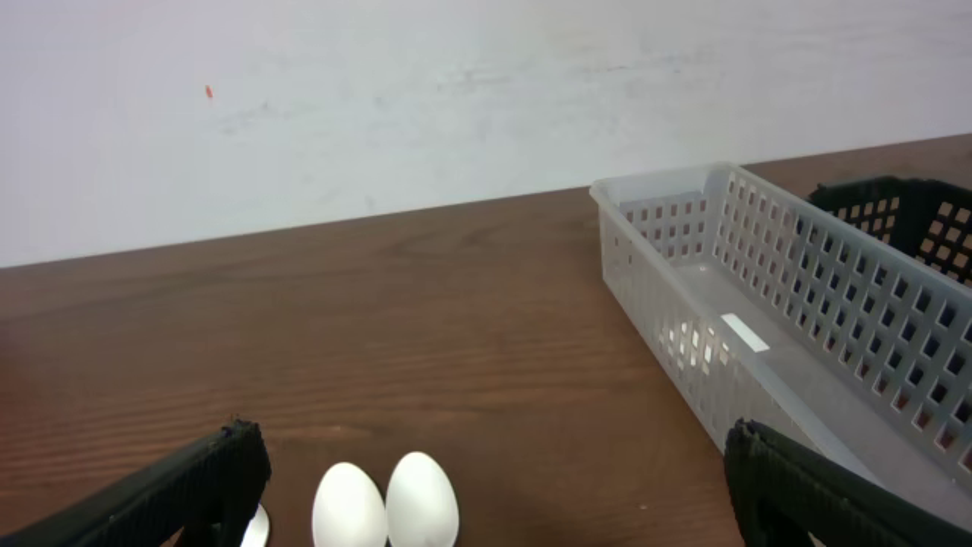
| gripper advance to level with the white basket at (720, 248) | 324mm |
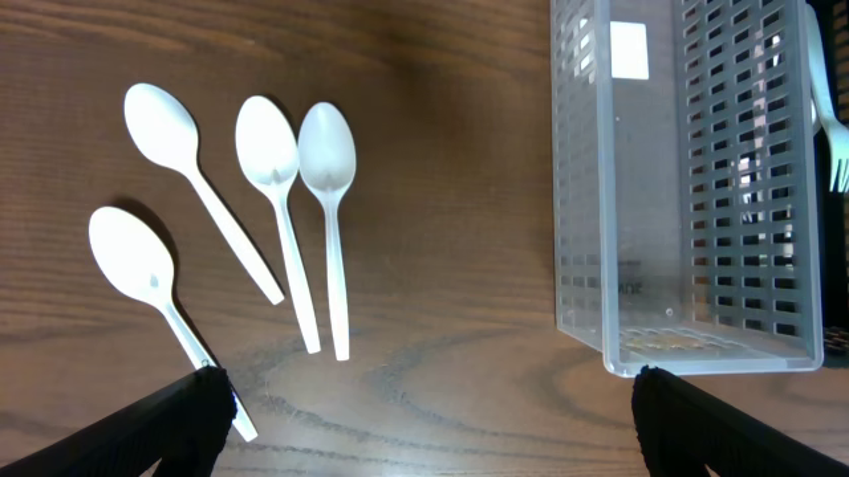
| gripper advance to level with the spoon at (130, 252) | 163mm |
